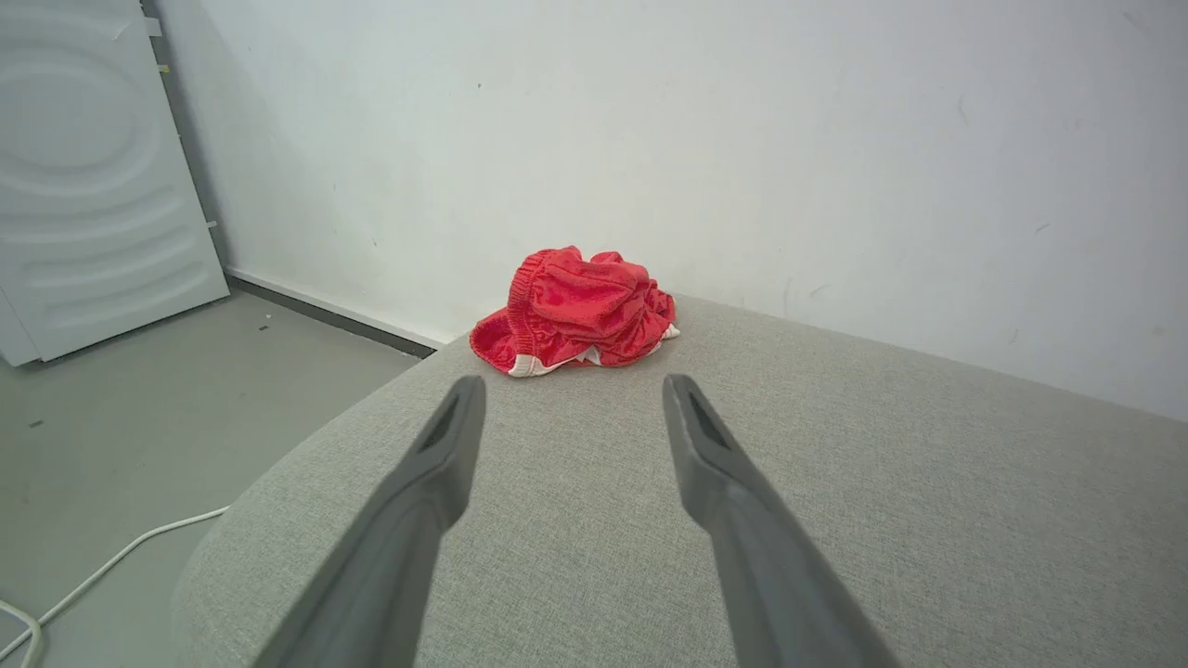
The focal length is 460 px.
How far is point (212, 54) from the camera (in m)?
0.953
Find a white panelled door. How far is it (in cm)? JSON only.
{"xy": [83, 176], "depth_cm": 90.2}
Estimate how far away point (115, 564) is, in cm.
56.8
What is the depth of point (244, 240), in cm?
122.3
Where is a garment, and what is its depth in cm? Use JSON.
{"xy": [576, 311], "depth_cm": 34.2}
